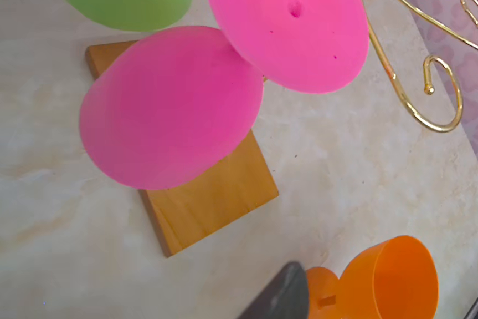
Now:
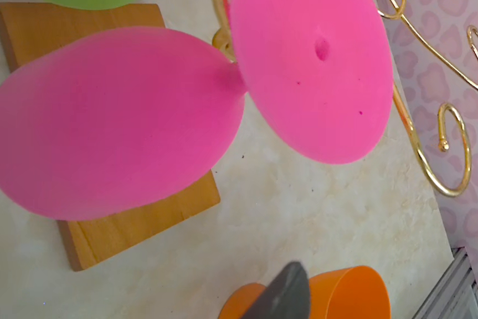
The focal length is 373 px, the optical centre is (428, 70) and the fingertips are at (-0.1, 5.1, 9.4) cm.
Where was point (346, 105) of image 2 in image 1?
[321, 52]
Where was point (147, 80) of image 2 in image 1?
[179, 63]
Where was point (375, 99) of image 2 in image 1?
[349, 47]
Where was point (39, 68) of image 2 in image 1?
[106, 77]
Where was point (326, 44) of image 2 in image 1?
[299, 5]
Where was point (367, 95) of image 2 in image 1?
[341, 44]
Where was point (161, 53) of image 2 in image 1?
[184, 44]
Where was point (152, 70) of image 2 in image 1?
[182, 54]
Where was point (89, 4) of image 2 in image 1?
[145, 26]
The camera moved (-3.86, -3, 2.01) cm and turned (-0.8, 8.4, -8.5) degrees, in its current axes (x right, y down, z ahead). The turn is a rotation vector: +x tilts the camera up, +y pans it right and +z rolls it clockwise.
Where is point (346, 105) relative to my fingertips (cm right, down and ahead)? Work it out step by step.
Same point in image 1: (321, 52)
Lens distortion: small
With the camera's turn undone = (321, 52) rotated by (0.8, -8.4, 8.5) degrees = (263, 25)
Parallax in x = 263 − 346 = -83 px
Pixels from centre = 263 − 428 = -165 px
Depth = (focal length × move right − pixels from centre × move ahead) / parallax = (373 × (-3.86) − (-165) × 2.01) / (-83) = (-1439.78 − (-331.65)) / (-83) = -1108.13 / (-83) = 13.4 cm
Right of the camera = (x − centre x) × depth / focal length = (346 − 428) × 13.4 / 373 = -2.9 cm
Down from the camera = (y − centre y) × depth / focal length = (105 − 70) × 13.4 / 373 = 1.3 cm
Offset = (right, down, depth) − fingertips = (-2.9, 1.3, 13.4) − (-0.1, 5.1, 9.4) = (-2.8, -3.8, 4.0) cm
Between the fingers? no
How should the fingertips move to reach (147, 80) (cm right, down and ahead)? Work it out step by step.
Same point in image 1: (179, 63)
Lens distortion: small
With the camera's turn undone = (179, 63) rotated by (0.8, -8.4, 8.5) degrees = (95, 11)
Parallax in y = 11 − 80 = -69 px
Pixels from centre = 11 − 70 = -59 px
Depth = (focal length × move down − pixels from centre × move ahead) / parallax = (373 × (-3) − (-59) × 2.01) / (-69) = (-1119 − (-118.59)) / (-69) = -1000.41 / (-69) = 14.5 cm
Right of the camera = (x − centre x) × depth / focal length = (147 − 428) × 14.5 / 373 = -10.9 cm
Down from the camera = (y − centre y) × depth / focal length = (80 − 70) × 14.5 / 373 = 0.4 cm
Offset = (right, down, depth) − fingertips = (-10.9, 0.4, 14.5) − (-0.1, 5.1, 9.4) = (-10.8, -4.7, 5.1) cm
Between the fingers? no
